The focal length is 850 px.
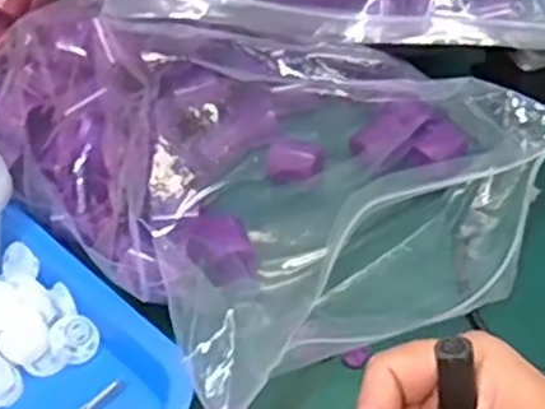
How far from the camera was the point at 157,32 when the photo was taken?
50.8cm

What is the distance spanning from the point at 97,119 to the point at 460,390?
10.70 inches

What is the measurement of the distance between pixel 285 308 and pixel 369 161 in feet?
0.38

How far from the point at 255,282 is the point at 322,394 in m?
0.07

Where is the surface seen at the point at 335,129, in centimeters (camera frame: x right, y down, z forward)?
(4.1, -4.9, 54.6)

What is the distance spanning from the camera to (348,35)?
1.755ft

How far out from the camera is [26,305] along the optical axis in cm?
47.7

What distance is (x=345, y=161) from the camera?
53.6 centimetres

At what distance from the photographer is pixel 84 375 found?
473 millimetres

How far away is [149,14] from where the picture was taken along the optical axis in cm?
51.2

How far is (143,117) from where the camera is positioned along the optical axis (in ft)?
1.69

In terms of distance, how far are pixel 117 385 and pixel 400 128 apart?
0.748 ft

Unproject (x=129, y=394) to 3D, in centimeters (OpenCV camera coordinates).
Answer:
(-7.6, 10.1, 46.4)

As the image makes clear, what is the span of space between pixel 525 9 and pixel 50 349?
0.35 meters

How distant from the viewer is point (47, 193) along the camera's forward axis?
494 millimetres

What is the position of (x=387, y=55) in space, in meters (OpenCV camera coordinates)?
(0.074, -0.095, 0.534)

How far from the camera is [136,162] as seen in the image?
50.0 cm
